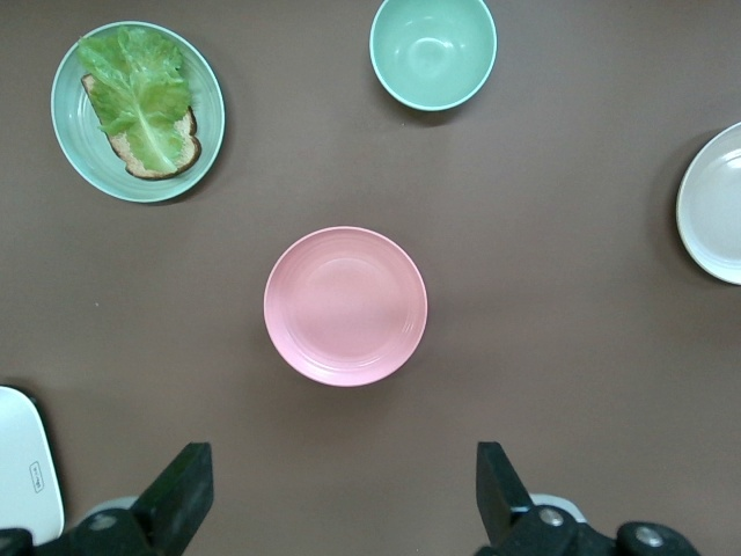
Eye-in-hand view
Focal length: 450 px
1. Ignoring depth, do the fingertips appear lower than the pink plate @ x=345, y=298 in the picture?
Yes.
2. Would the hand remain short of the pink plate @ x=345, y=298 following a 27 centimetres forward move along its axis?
Yes.
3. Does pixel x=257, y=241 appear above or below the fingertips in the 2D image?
Pixel x=257, y=241 appears above the fingertips in the 2D image.
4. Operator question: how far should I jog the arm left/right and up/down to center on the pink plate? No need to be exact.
Left 3 centimetres / up 1 centimetre.
